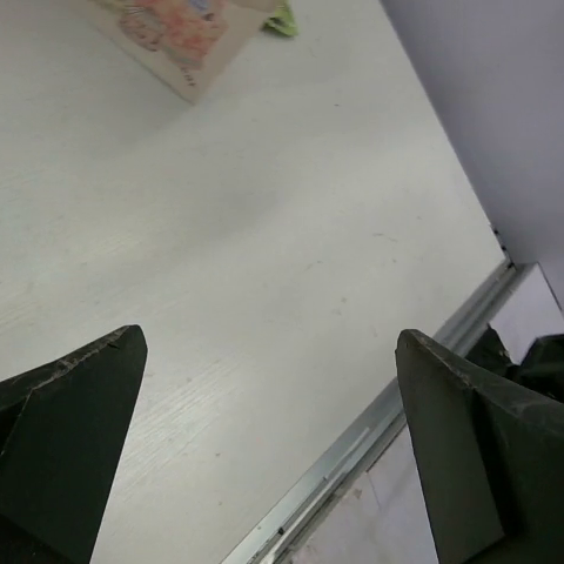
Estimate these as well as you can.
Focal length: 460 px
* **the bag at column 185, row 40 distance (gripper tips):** 12.5 in
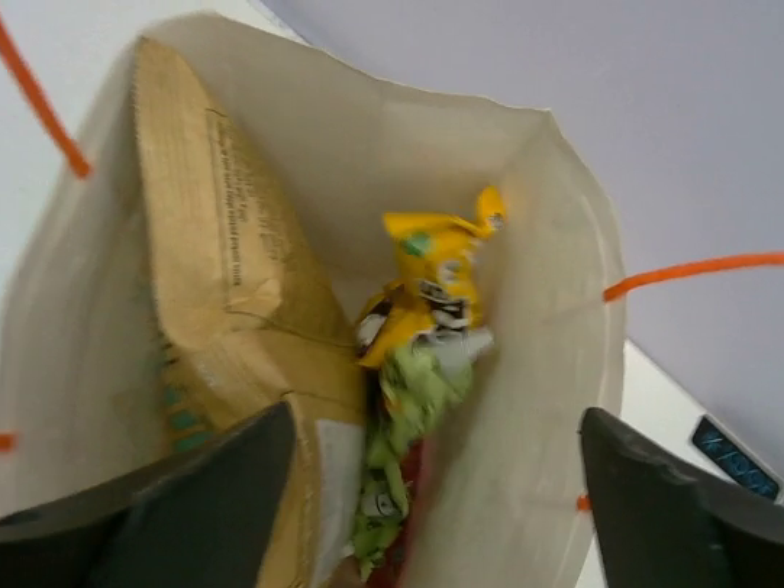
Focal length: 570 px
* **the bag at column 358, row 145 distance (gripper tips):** 4.9 in
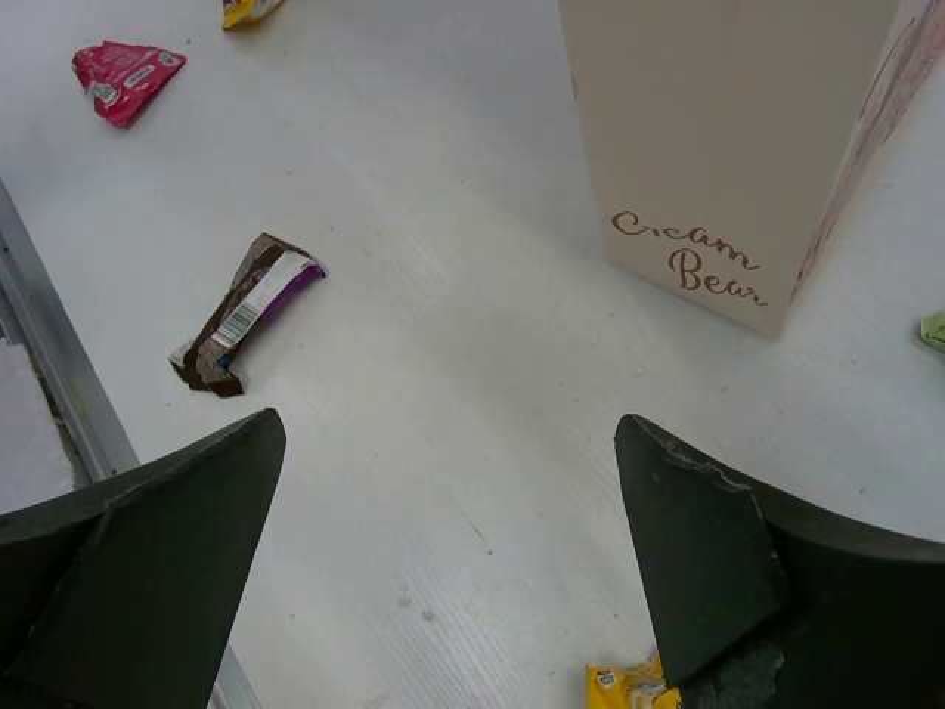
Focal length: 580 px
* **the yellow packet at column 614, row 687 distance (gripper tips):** 7.3 in
